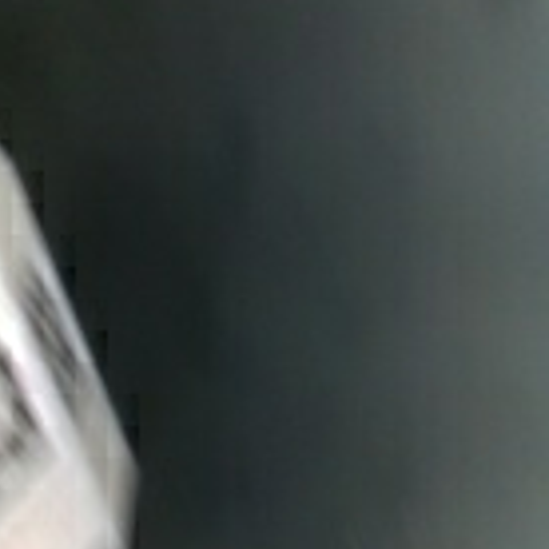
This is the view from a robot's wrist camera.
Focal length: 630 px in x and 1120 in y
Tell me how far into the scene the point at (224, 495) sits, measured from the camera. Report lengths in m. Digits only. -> 0.178
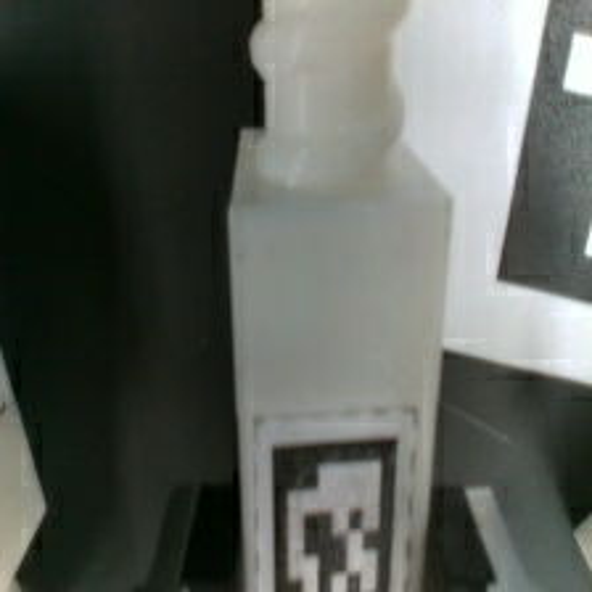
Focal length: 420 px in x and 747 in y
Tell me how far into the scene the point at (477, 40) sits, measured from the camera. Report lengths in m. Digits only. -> 0.089
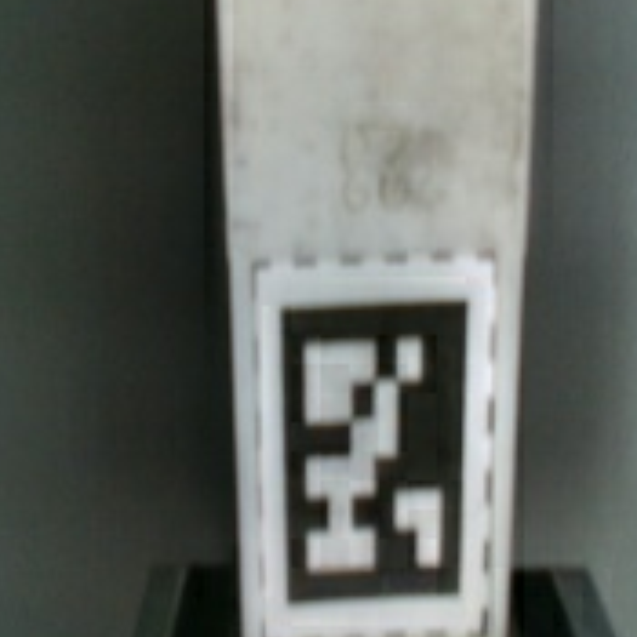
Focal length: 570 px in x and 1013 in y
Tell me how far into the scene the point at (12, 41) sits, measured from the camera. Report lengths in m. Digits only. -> 0.087
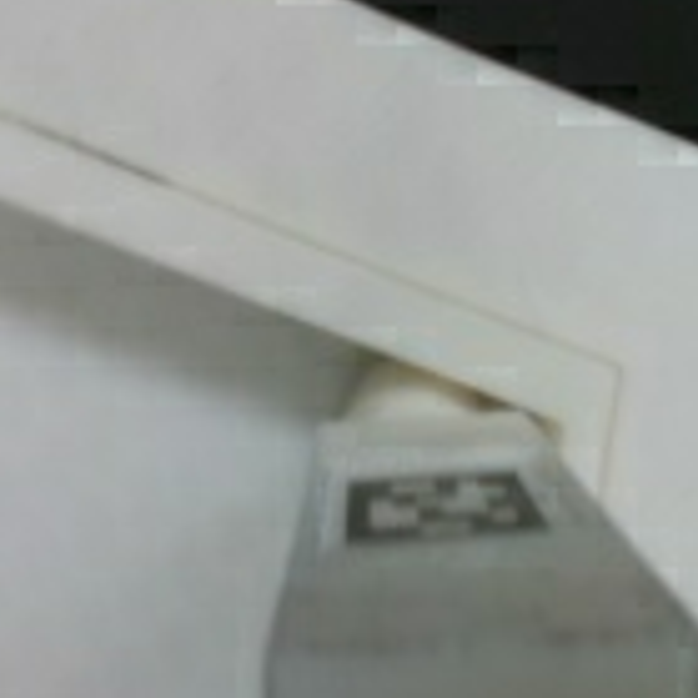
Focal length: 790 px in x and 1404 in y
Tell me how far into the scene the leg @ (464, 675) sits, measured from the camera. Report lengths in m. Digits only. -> 0.060
